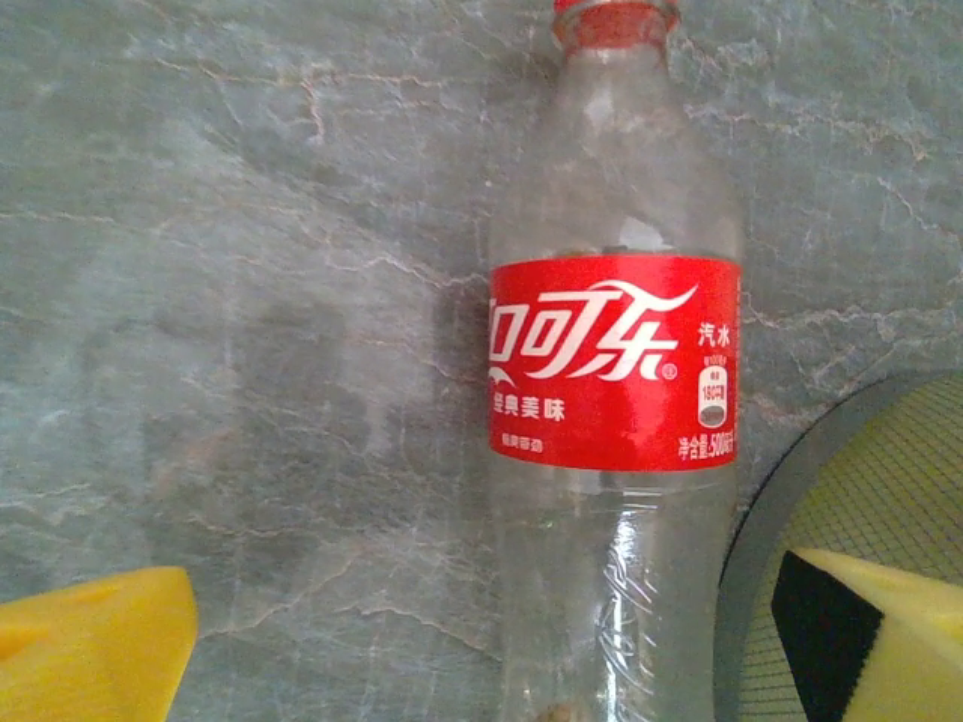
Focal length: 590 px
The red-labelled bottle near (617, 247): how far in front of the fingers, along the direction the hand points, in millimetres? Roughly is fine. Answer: about 56 mm
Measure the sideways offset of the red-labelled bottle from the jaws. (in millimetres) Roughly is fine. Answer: right: 29 mm
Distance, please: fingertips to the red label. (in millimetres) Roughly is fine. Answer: about 56 mm
